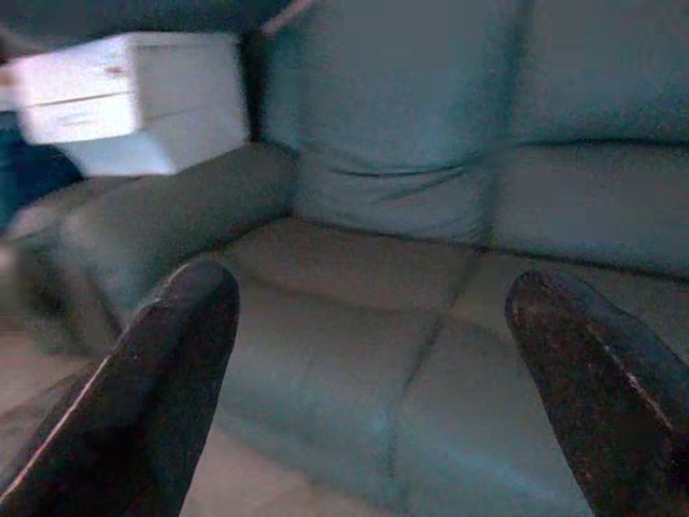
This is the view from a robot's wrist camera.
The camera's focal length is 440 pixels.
Does the point at (533, 54) appear closer to the camera than the point at (348, 197) in this picture? Yes or no?
yes
Who's farther from the camera here, the point at (162, 351) or the point at (536, 36)?
point at (536, 36)
What depth does the camera see the point at (447, 165) at? (in inches)
37.2
Quick one: depth of the point at (506, 190)? (in inches)
36.4
Depth to the point at (484, 33), please. (in inches)
34.8
